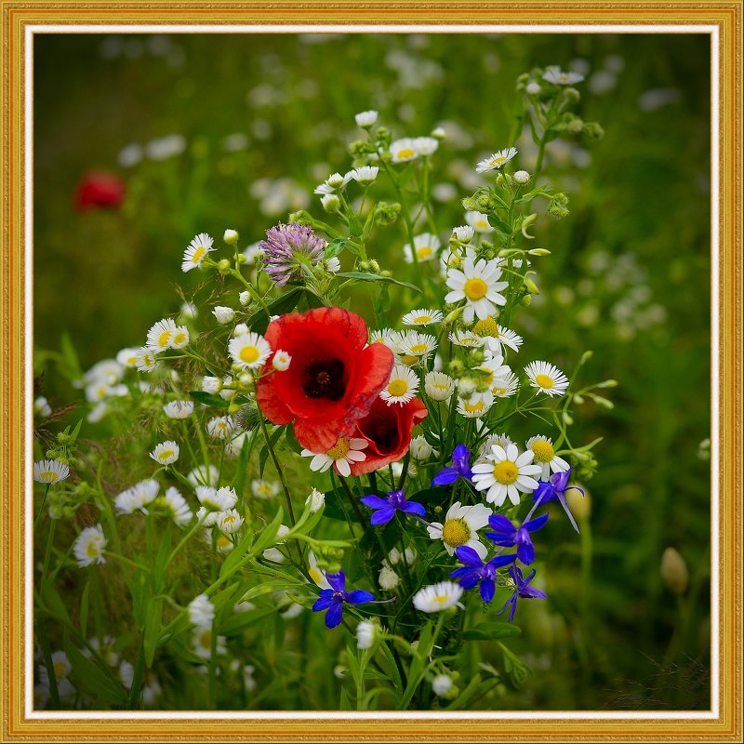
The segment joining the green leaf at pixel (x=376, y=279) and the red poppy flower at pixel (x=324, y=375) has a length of 4.9 cm.
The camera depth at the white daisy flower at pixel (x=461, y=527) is 48.7 cm.
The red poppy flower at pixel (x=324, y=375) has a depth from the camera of 50.2 cm.
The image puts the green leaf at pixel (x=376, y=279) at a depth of 49.9 cm.
